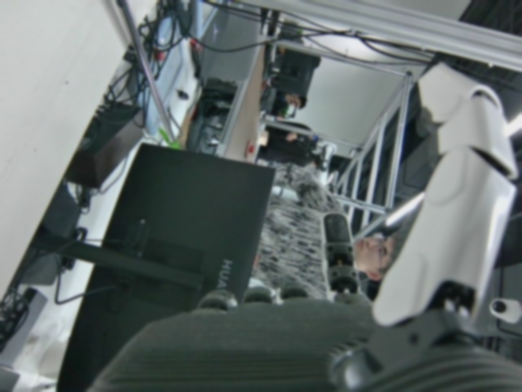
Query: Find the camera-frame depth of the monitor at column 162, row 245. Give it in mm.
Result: The monitor at column 162, row 245 sits about 765 millimetres away.
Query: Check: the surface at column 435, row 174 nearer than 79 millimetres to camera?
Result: no
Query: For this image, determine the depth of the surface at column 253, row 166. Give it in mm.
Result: Its depth is about 804 millimetres.
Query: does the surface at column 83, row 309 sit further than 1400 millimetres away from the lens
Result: no
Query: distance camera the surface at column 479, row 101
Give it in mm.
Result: 121 millimetres.
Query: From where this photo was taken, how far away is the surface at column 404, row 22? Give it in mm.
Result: Close to 729 millimetres.
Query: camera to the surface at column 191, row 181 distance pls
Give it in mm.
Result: About 804 millimetres.
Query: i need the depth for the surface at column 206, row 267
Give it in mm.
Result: 745 millimetres.
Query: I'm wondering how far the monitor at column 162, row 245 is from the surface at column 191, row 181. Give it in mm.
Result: Somewhere around 145 millimetres.
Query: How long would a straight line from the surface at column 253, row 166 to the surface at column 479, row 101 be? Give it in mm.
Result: ~690 millimetres
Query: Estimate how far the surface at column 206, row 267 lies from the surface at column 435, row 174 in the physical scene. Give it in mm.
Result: Looks like 669 millimetres.
